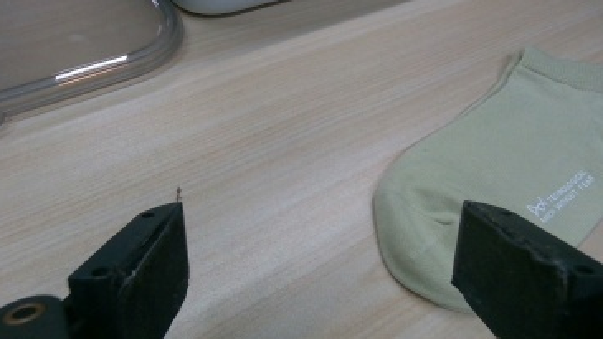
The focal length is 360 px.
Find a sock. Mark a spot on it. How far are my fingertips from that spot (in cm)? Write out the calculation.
Where the fingertips would meet: at (324, 219), depth ≈ 11.4 cm
Sock: at (537, 154), depth ≈ 18.4 cm
Forward = object depth - fingertip depth = 18.4 - 11.4 = 7.0 cm
Right of the fingertips ≈ 11.6 cm
Down from the fingertips ≈ -2.9 cm
Distance = √(forward² + right² + down²) = √(7.0² + 11.6² + (-2.9)²) = 13.9 cm
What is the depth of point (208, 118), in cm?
17.4
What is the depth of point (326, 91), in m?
0.191
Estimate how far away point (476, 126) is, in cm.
19.0
